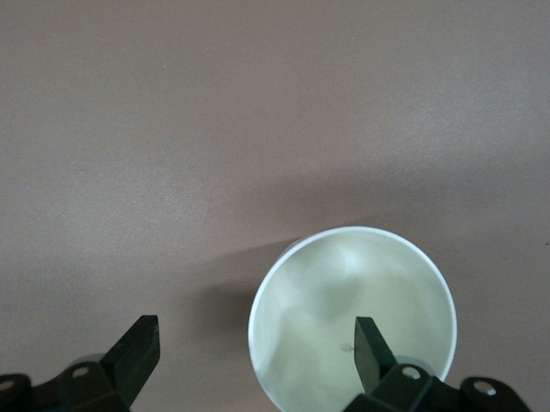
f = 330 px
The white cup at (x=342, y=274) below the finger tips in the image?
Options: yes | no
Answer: no
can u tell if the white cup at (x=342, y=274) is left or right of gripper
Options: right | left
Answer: right
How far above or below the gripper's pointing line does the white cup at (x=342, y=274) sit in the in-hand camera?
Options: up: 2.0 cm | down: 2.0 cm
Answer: up: 2.0 cm
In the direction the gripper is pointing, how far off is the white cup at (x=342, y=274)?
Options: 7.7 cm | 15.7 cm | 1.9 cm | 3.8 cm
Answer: 3.8 cm
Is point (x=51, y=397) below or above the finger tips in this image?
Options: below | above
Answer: below
